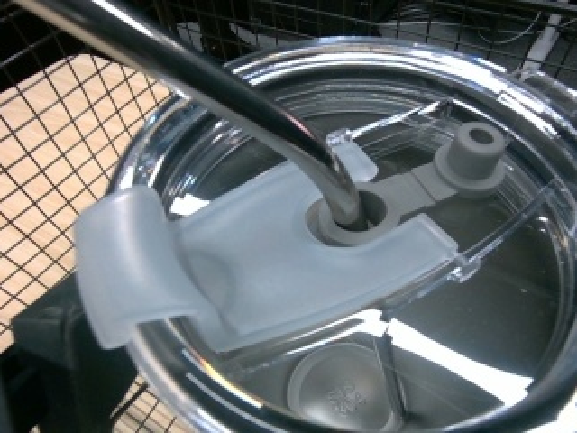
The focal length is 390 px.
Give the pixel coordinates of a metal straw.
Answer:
[211,85]

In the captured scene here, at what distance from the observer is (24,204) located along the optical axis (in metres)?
0.352

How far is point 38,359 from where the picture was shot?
6.2cm

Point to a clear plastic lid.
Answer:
(392, 235)

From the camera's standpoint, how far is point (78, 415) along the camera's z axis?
0.205ft

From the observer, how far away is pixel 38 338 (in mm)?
61

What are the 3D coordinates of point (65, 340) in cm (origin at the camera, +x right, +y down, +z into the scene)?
(-3.2, 1.8, 6.0)

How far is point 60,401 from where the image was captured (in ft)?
0.206

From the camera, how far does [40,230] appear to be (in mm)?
333

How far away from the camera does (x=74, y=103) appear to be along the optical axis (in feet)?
1.423

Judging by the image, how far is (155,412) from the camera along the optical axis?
223 mm
